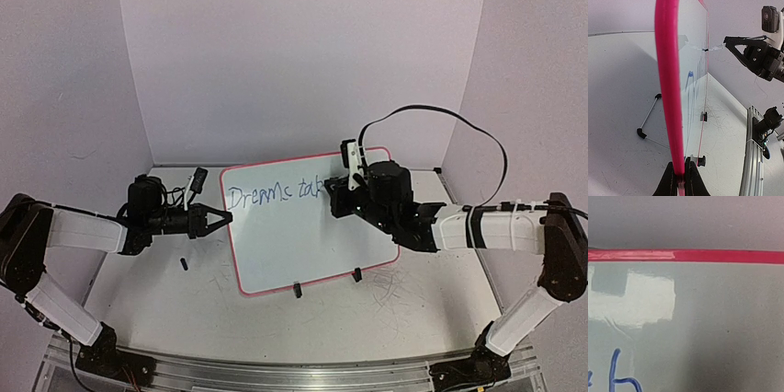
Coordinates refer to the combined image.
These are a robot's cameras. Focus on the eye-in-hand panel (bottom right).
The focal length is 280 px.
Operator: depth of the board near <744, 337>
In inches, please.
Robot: approximately 5.1 in
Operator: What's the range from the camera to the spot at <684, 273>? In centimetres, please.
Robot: approximately 12.7 cm
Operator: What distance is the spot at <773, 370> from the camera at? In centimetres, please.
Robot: approximately 13.0 cm
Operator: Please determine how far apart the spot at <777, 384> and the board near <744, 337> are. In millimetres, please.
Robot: approximately 31 mm
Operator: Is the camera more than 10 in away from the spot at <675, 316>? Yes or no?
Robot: no
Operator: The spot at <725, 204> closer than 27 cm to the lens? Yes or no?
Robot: no
